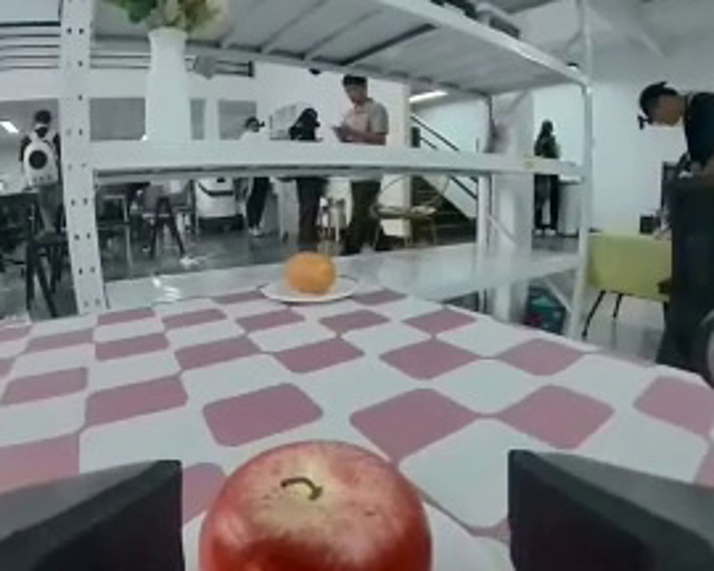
Checking the spot at pixel <199, 6> against the spot at pixel <194, 368>, the farther from the camera turns out to be the spot at pixel <199, 6>.
Of the spot at pixel <215, 212> and the spot at pixel <479, 334>, the shallower in depth is the spot at pixel <479, 334>.
The distance from the camera to the spot at pixel <181, 347> is 42.9 cm.
The distance separating the spot at pixel <64, 453> and the spot at pixel <215, 212> is roughly 598.6 cm.
Measured point to point, the spot at pixel <479, 334> and the spot at pixel <194, 368> are 31.3 cm apart.
A string stretched from the spot at pixel <199, 6> to the spot at pixel <181, 347> would measure 65.3 cm.
